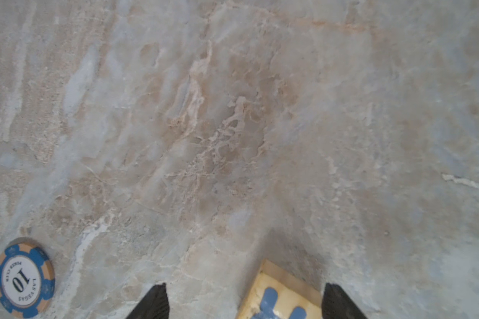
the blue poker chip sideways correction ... 5 inches to the left
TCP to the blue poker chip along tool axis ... 2 inches
